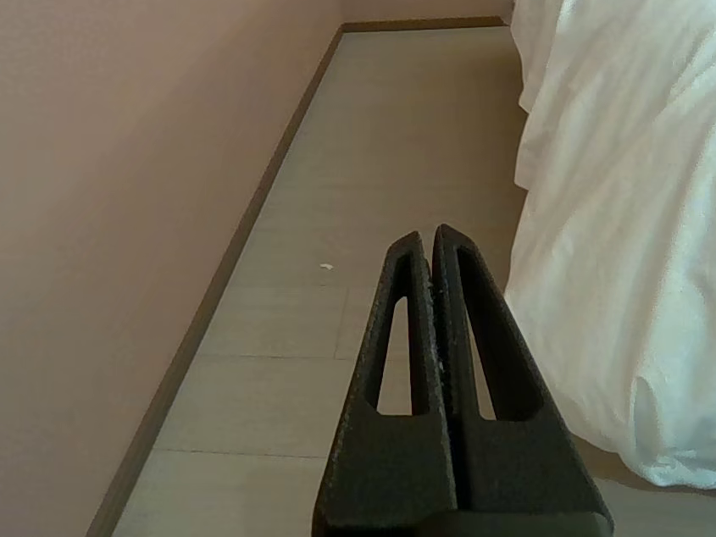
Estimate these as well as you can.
how far apart the floor located at (363,172) and the surface at (52,220)
Use a full sentence. Answer: Between the floor located at (363,172) and the surface at (52,220), the distance is 0.91 m.
Tell which is farther away: the floor located at (363,172) or the surface at (196,176). Use a full sentence. Answer: Between the surface at (196,176) and the floor located at (363,172), the one that lies farther from the camera is the floor located at (363,172).
Which sits closer to the camera, the surface at (446,36) or the surface at (485,107), in this frame? Use a full sentence. Answer: Between the surface at (446,36) and the surface at (485,107), the one closer to the camera is the surface at (485,107).
Depth reading at the surface at (52,220)? Use a full sentence. Answer: The surface at (52,220) appears at a camera distance of 0.68 m.
Can you see whether the surface at (377,86) or the surface at (195,462) is farther from the camera? Use a full sentence. Answer: Between the surface at (377,86) and the surface at (195,462), the more distant from the lens is the surface at (377,86).
What's the camera depth reading for the surface at (90,349)? Use a full sentence. Answer: Measured from the camera, the surface at (90,349) is 0.75 m away.
Can you estimate how far the surface at (377,86) is from the surface at (485,107)? Use a full sentence. Answer: Taking depth into account, the surface at (485,107) and the surface at (377,86) are 0.41 m apart.
